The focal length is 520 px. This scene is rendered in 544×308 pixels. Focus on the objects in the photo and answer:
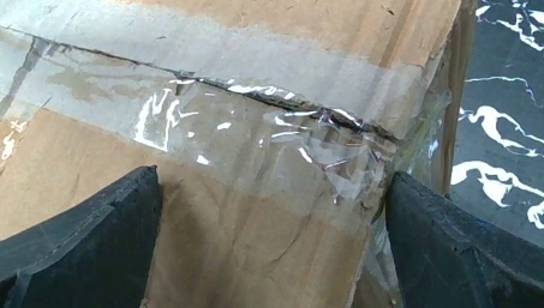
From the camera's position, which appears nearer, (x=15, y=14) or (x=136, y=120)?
(x=136, y=120)

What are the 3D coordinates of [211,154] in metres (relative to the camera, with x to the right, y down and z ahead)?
(-0.017, 0.000, 0.149)

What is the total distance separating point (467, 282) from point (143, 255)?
0.265ft

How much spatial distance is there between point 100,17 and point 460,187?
0.255 metres

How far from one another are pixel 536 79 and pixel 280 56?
266 millimetres

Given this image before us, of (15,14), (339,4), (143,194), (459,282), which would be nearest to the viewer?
(459,282)

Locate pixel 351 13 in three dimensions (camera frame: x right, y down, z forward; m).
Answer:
(0.024, -0.042, 0.153)

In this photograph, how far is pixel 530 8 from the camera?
36.7 cm

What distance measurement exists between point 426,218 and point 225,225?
5.8 cm

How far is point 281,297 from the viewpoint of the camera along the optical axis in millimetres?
135

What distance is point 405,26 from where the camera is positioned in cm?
14.7

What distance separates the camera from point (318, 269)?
13.4cm

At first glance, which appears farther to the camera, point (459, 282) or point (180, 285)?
point (180, 285)

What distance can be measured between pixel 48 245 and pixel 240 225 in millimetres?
60

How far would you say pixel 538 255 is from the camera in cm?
8.7

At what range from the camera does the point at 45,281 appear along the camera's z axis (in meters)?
0.079

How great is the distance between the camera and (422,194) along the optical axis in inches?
4.71

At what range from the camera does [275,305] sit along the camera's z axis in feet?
0.444

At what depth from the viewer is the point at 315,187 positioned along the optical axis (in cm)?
13.8

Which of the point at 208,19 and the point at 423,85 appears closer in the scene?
the point at 423,85

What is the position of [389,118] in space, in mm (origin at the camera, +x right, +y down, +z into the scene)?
(31, -10, 137)

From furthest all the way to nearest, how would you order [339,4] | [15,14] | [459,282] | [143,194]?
[15,14]
[339,4]
[143,194]
[459,282]
